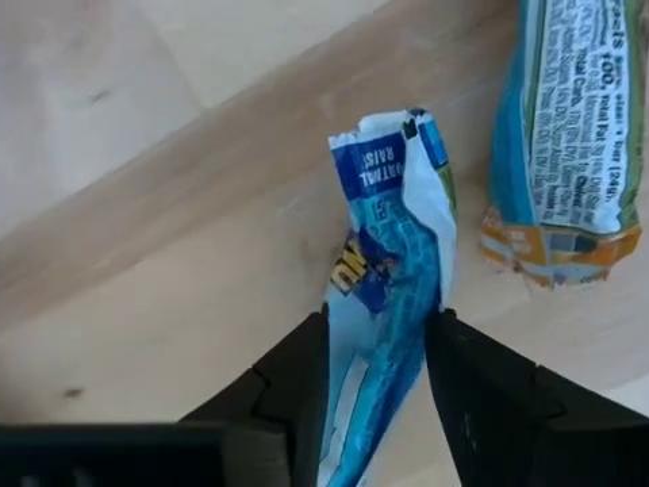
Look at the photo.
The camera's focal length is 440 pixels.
To slide the green-gold bar @ (569,135) toward the blue bar @ (387,276), which way should I push it, right or left, from the camera's view? Answer in JSON.
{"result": "left"}
Suppose the green-gold bar @ (569,135) was the goal and the gripper had been traveling to the left as the camera sees it. Has it overshot or stopped short? Answer in JSON.
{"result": "overshot"}
A caption banner slides in from one edge of the photo. From which edge, top or bottom, must it come to cover the blue bar @ (387,276) before the green-gold bar @ (569,135)? Answer in JSON.
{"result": "bottom"}
Would the blue bar @ (387,276) have a smaller row number than the green-gold bar @ (569,135) in an image array where row 0 is the top? Answer in JSON.
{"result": "no"}
